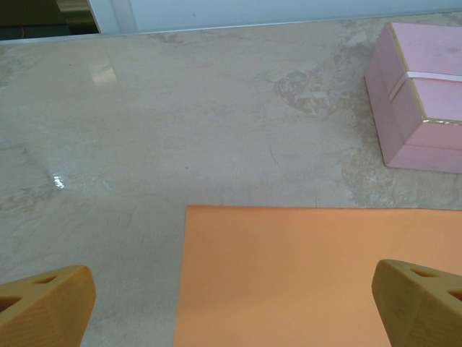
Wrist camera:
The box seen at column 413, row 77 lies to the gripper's right.
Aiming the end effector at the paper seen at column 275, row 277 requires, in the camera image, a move down.
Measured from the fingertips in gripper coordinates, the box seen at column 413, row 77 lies 166 mm right, 38 mm up and 196 mm forward.
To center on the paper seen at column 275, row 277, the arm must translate right.
